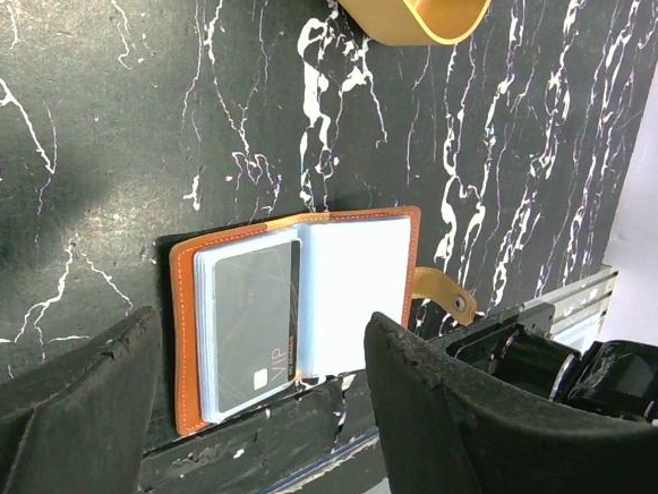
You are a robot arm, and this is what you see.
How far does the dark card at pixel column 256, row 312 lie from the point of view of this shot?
About 24.8 cm.
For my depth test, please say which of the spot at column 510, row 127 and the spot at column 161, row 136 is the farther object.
The spot at column 510, row 127.
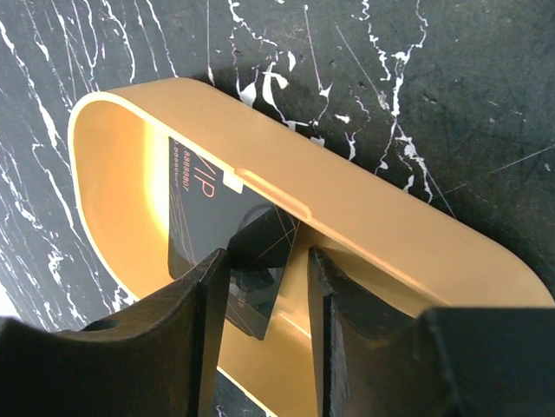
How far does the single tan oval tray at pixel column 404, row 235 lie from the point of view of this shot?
About 9.8 cm.
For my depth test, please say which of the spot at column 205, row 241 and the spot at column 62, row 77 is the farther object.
The spot at column 62, row 77.
